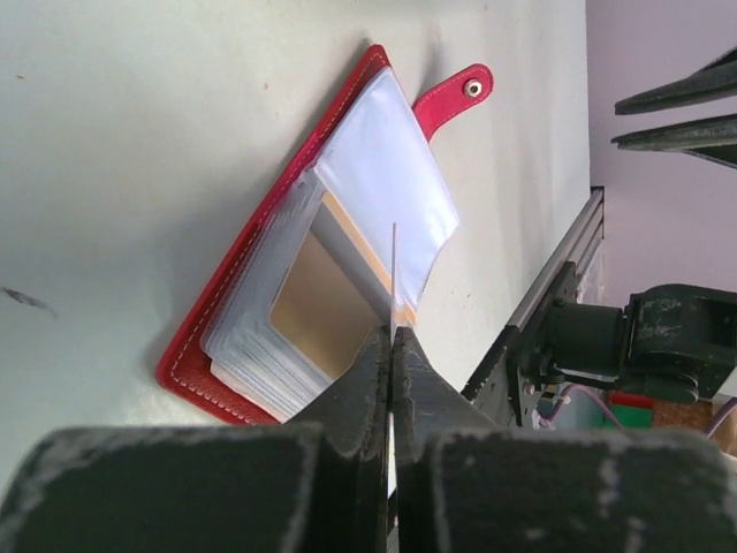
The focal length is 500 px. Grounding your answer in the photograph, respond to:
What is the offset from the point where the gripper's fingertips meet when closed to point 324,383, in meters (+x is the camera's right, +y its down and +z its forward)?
(-0.022, 0.018, 0.022)

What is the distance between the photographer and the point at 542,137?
0.429 metres

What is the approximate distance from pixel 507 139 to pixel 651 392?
0.228 m

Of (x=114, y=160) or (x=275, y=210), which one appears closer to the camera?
(x=114, y=160)

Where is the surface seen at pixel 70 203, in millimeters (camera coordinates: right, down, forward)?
(-70, -17, 121)

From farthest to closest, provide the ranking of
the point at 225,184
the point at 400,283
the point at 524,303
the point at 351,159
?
the point at 524,303 → the point at 400,283 → the point at 351,159 → the point at 225,184

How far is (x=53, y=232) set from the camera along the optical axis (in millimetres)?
118

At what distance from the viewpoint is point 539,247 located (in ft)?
1.456

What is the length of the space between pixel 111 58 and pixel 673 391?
408 millimetres

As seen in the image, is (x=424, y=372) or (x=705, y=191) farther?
(x=705, y=191)

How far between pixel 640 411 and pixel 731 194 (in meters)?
0.362

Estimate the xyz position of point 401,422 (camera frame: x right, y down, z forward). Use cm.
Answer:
(0.5, 2.3, 7.9)

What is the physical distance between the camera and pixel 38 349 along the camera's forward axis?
0.384 feet

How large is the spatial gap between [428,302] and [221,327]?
148 mm

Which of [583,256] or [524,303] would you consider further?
[583,256]

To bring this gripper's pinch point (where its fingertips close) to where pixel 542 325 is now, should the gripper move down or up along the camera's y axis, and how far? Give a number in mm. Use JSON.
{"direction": "down", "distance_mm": 25}

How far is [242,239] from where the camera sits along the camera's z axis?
0.160m

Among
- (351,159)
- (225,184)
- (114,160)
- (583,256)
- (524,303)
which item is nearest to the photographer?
(114,160)

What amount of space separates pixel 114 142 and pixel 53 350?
5.3cm

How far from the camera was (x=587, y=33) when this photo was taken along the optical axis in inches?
23.55

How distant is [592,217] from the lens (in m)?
0.626

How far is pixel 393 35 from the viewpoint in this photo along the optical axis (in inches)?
8.91

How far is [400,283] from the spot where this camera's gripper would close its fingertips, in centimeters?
7.7

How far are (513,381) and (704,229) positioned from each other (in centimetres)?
43.5

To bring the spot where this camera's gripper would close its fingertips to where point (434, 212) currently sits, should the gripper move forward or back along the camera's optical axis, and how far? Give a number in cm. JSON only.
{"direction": "forward", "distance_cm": 9.3}

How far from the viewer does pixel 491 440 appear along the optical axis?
0.033 meters

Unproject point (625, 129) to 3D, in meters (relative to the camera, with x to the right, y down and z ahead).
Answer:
(0.338, -0.193, 0.626)
